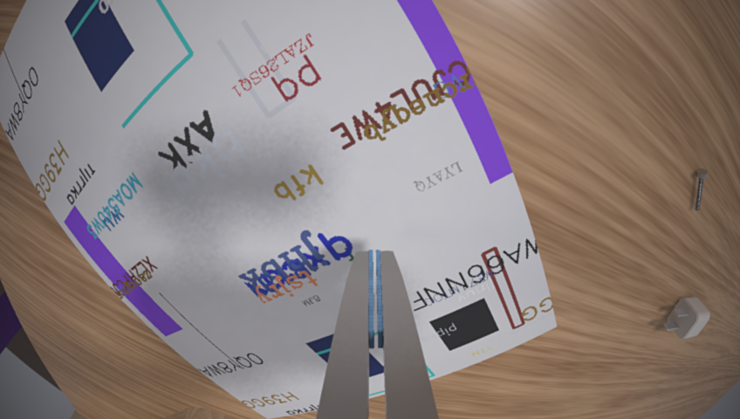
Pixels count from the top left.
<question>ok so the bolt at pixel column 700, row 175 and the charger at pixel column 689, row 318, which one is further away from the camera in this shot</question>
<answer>The charger.</answer>
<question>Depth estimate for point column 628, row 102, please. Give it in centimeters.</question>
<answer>Roughly 9.5 centimetres.</answer>
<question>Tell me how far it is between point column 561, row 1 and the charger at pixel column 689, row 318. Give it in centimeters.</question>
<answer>Roughly 22.1 centimetres.</answer>
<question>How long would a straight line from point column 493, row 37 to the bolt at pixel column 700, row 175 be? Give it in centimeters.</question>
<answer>Roughly 13.5 centimetres.</answer>
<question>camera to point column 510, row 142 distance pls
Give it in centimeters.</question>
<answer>Roughly 10.5 centimetres.</answer>
